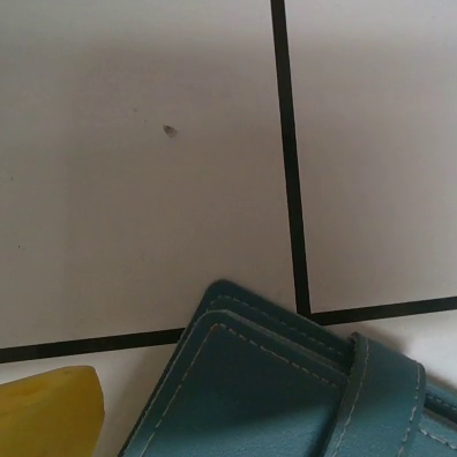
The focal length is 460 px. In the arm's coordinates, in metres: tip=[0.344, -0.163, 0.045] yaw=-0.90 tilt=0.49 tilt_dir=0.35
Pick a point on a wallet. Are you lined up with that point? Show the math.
Wallet: pixel (270, 406)
Going straight down, the gripper lands at: (286, 363)
Error right in the picture ≈ -0.004 m
Error up in the picture ≈ -0.010 m
Picture right, in the arm's axes = (cos(yaw), sin(yaw)) = (cos(-0.90), sin(-0.90)) = (0.622, -0.783)
Picture up, in the arm's axes = (-sin(yaw), cos(yaw)) = (0.783, 0.622)
Move = error right * picture right + error up * picture up = -0.004 * (0.622, -0.783) + (-0.010) * (0.783, 0.622) = (-0.010, -0.003) m
Goal = tip + move = (0.344, -0.163) + (-0.010, -0.003) = (0.334, -0.166) m
Length of the move = sqrt((-0.010)^2 + (-0.003)^2) = 0.010 m
Lined up (within 0.02 m)? 0.010 < 0.02, so yes
